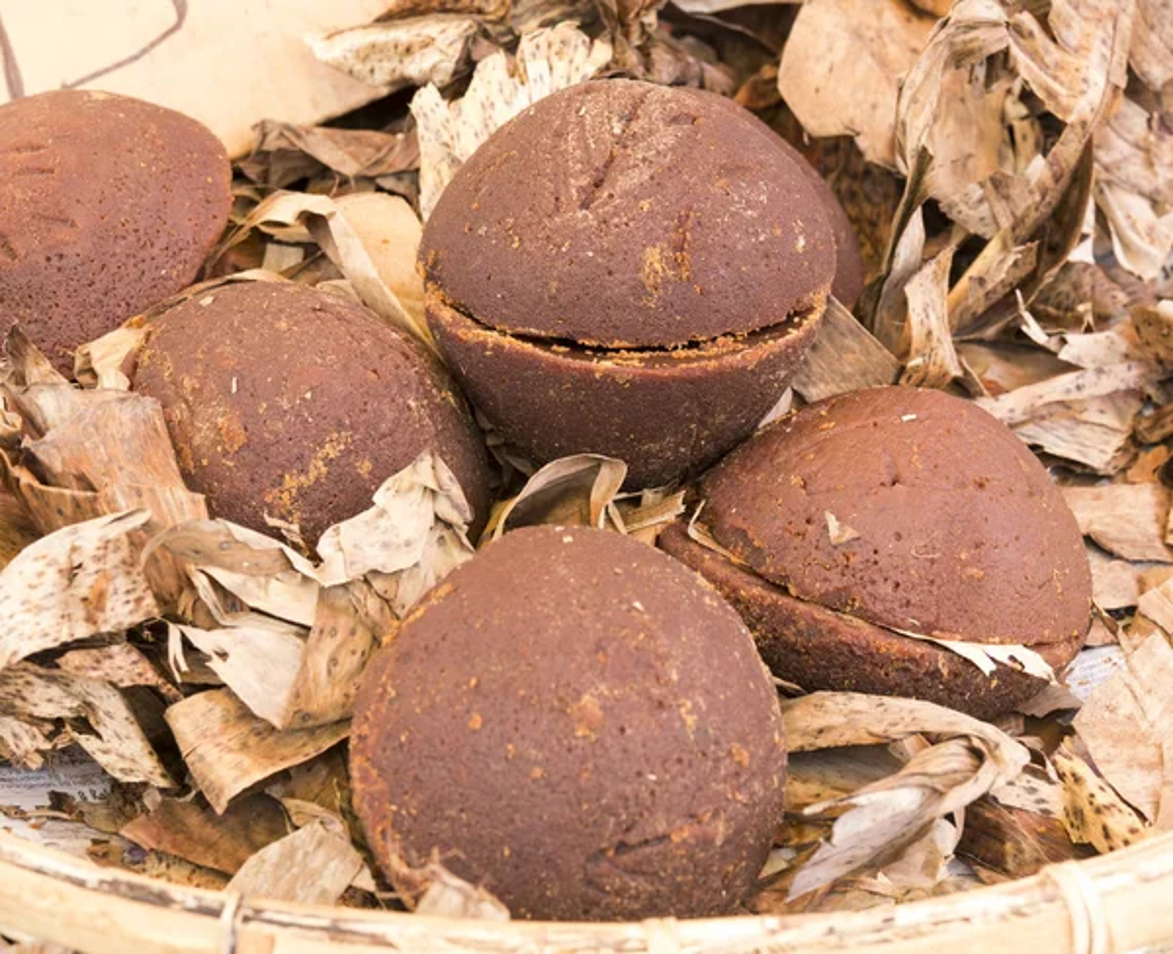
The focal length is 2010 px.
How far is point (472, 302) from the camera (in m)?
0.514
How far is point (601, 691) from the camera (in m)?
0.431
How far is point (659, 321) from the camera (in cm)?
50.1
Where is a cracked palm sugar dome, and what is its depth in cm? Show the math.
Location: (573, 734)
Edges: (362, 683), (781, 784)
Apparent size = √((781 − 362)² + (784 − 683)²) = 431 px
Actual size ≈ 9.3 cm
Distance = focal length × actual size ÷ apparent size = 2010 × 9.3 ÷ 431 = 43.4 cm
